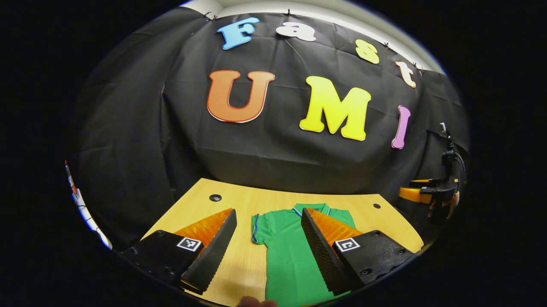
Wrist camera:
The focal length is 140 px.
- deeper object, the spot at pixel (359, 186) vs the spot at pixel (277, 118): The spot at pixel (359, 186)
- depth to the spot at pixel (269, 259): 261 mm
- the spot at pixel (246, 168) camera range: 608 mm
